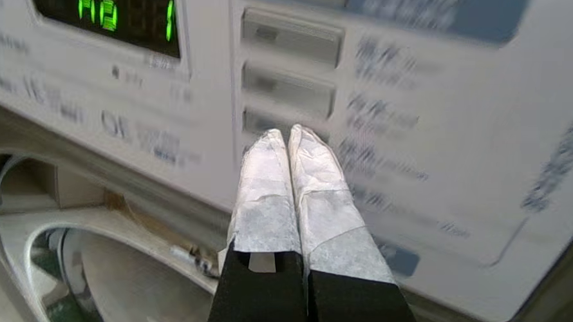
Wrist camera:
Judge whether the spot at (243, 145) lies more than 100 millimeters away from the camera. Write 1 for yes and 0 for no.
1

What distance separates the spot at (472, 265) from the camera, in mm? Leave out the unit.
132

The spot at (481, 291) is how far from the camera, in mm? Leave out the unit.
136

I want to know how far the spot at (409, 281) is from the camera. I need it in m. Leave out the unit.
0.148

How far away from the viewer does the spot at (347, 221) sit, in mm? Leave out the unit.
90

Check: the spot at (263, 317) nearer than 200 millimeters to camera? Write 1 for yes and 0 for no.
1

